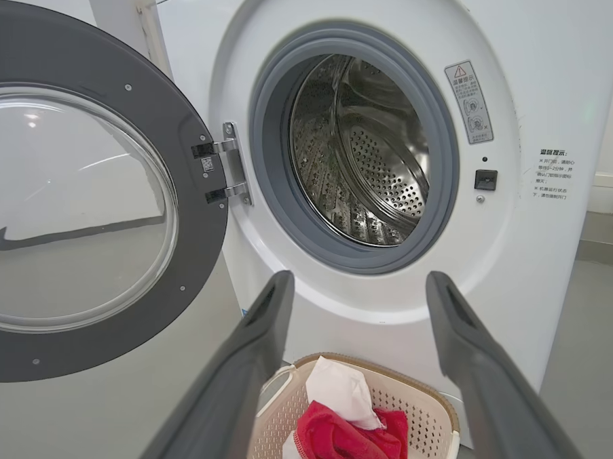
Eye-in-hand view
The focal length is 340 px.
Depth-wise, the basket located at (417, 396) or the drum located at (356, 159): which comes first? -> basket
Depth-wise, point (461, 277) or point (102, 316): which comes first? -> point (461, 277)
Depth-wise, point (79, 348) or point (604, 301): which comes first? -> point (79, 348)
Depth-wise, point (607, 62) or point (136, 415): which comes first? -> point (607, 62)
